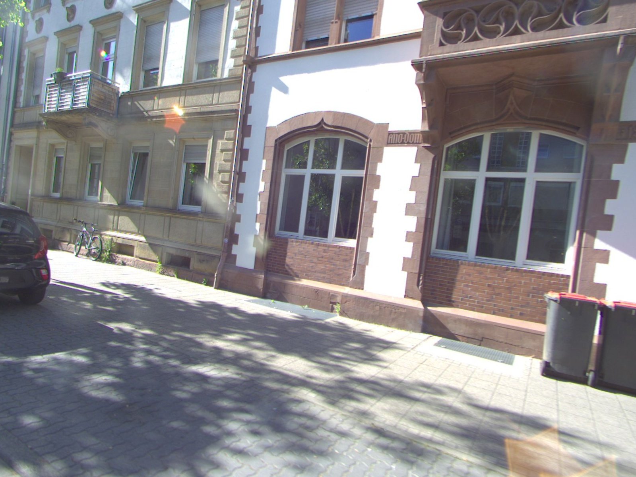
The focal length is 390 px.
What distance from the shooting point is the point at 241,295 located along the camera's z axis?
8.64 metres

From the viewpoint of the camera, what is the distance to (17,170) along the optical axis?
1500 centimetres

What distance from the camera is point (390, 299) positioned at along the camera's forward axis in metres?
7.08

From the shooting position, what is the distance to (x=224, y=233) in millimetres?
9269

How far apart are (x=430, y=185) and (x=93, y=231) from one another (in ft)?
31.5

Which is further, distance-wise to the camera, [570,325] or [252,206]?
[252,206]

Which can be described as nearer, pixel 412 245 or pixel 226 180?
pixel 412 245

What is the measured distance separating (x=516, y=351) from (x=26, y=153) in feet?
58.8

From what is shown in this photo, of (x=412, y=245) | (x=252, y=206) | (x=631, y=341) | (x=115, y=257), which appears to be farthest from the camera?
(x=115, y=257)

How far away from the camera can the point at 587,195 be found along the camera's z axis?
19.1ft

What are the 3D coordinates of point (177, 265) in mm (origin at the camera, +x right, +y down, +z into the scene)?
(-3671, 676, 10090)

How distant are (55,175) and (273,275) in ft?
34.5

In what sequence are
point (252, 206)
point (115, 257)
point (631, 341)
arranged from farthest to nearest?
point (115, 257), point (252, 206), point (631, 341)

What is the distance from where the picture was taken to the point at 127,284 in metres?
8.28

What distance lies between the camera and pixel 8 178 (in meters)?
15.1

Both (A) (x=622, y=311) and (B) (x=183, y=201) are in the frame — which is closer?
(A) (x=622, y=311)

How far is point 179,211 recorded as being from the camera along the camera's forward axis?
10371 mm

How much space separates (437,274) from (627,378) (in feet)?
9.17

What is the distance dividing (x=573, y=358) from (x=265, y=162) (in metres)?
6.53

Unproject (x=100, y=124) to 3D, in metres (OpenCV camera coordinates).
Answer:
(-6.28, -3.17, 11.17)

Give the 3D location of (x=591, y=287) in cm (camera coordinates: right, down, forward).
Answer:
(388, 67, 570)

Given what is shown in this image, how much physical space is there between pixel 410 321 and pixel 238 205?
4670 mm

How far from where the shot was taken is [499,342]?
20.5 feet
